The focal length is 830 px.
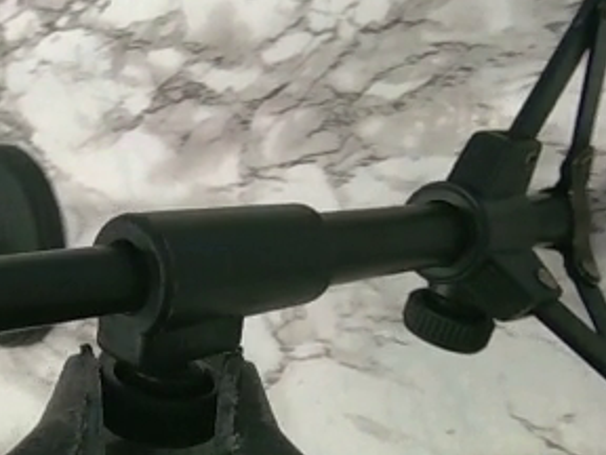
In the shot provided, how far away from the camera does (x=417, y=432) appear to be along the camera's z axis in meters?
0.28

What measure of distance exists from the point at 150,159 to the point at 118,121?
28 millimetres

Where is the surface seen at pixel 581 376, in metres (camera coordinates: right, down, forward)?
(0.079, 0.043, 0.244)

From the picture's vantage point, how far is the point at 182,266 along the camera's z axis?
121 millimetres

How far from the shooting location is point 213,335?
0.13 meters

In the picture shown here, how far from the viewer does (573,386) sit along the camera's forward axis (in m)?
0.25

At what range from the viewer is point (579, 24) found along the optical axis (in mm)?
206

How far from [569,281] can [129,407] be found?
16.0 centimetres

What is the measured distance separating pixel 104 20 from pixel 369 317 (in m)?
0.19

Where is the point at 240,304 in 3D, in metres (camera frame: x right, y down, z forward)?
(-0.010, 0.012, 0.132)

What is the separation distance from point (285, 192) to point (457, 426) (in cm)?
10.4

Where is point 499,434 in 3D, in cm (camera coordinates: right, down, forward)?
(6.0, 6.4, 26.1)

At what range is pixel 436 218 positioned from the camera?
0.576 feet

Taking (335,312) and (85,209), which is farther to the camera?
(85,209)

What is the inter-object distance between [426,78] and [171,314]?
17.0 centimetres

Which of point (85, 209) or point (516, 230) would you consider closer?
point (516, 230)

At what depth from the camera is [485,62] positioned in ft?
0.84

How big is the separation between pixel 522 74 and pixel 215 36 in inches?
5.09

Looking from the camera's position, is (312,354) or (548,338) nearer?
(548,338)

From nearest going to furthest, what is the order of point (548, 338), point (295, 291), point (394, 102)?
point (295, 291), point (548, 338), point (394, 102)

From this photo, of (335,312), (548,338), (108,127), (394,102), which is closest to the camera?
(548,338)

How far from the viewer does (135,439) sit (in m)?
0.10

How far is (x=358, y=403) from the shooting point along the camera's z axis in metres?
0.29
